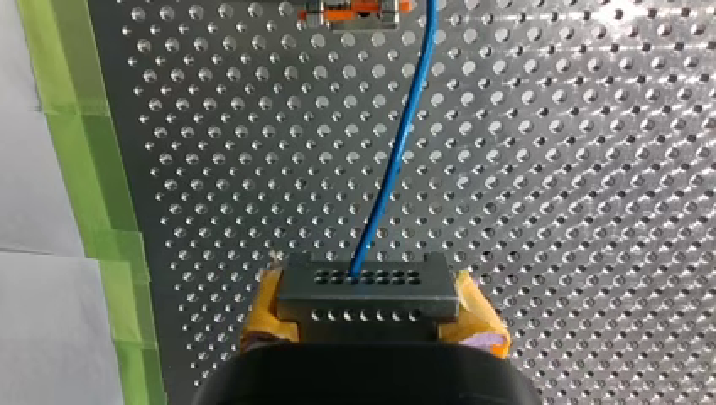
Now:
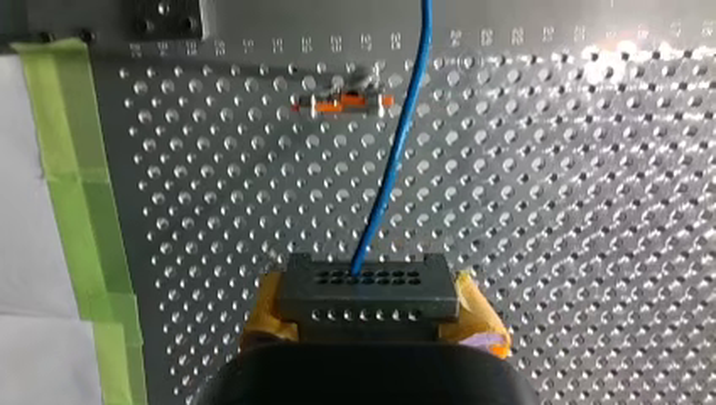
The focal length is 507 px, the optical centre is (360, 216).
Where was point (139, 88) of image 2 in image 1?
[136, 15]
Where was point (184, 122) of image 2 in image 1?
[186, 52]
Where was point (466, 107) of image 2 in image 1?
[485, 34]
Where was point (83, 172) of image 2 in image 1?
[82, 105]
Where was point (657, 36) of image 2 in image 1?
out of view
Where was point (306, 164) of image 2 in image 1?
[313, 97]
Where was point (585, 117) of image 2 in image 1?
[610, 46]
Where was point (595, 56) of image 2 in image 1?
out of view
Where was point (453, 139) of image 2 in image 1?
[470, 69]
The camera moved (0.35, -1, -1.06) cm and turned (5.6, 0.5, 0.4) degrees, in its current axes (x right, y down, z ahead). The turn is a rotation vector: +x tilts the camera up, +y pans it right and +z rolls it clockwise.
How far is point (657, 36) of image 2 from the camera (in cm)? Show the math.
Match in image 1: out of view, so can't triangulate
Depth ≈ 33.0 cm
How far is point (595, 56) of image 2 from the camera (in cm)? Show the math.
Match in image 1: out of view, so can't triangulate
Depth ≈ 33.7 cm
